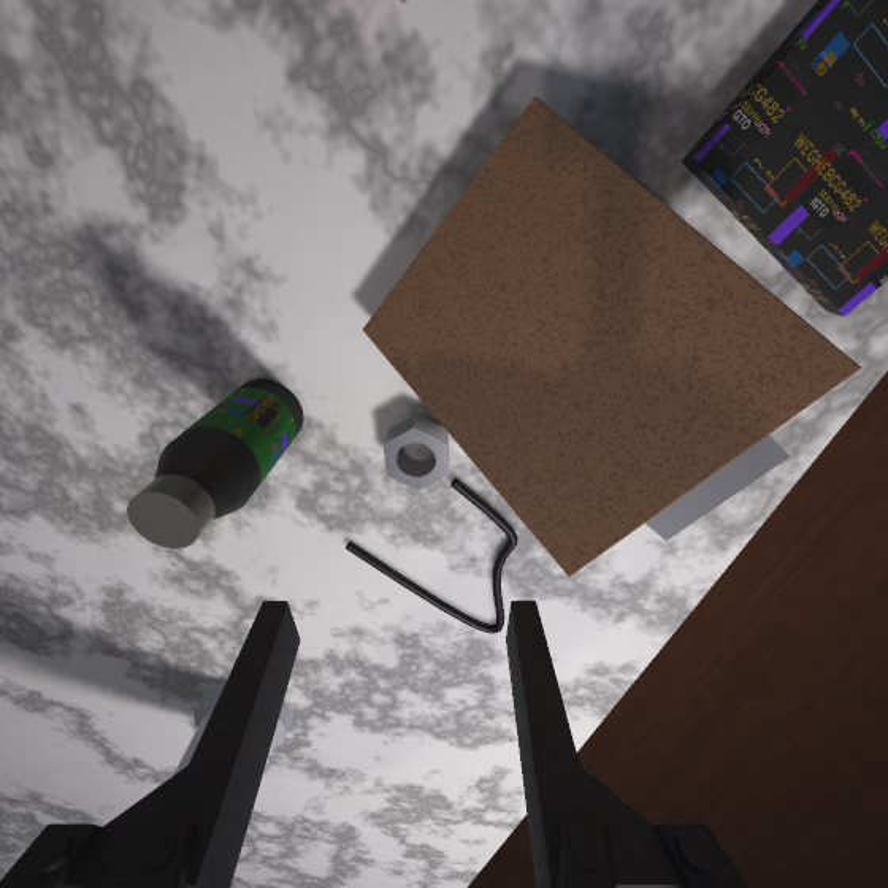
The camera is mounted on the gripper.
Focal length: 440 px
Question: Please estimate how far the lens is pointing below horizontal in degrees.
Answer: 61

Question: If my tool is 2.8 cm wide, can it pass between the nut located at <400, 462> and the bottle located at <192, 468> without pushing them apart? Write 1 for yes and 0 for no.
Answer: 1

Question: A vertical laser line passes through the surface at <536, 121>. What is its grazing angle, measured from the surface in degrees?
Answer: 57

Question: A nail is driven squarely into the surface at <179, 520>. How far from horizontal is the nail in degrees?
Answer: 90

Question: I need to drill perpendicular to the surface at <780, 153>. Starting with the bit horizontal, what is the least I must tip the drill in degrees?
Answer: 90

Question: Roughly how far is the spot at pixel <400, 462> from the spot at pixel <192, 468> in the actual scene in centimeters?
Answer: 11.8

